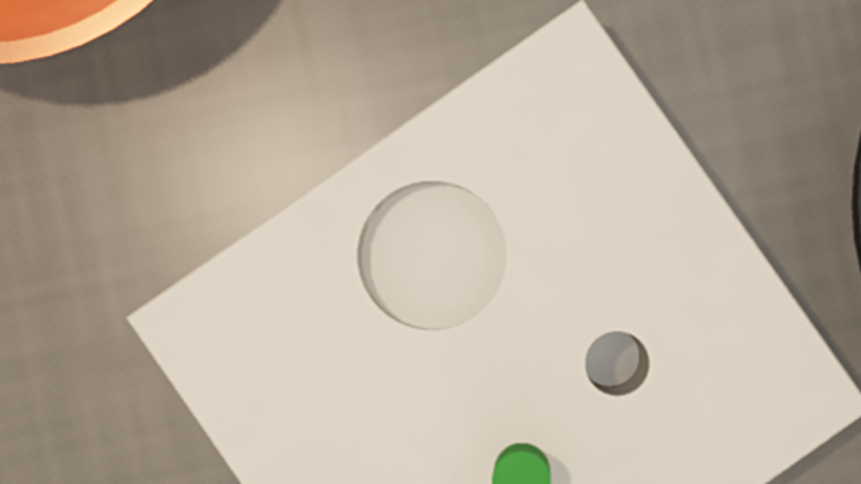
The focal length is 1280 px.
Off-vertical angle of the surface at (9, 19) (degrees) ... 28
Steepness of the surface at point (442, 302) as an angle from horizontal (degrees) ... 0
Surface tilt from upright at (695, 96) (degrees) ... 90
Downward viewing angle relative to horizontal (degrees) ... 85
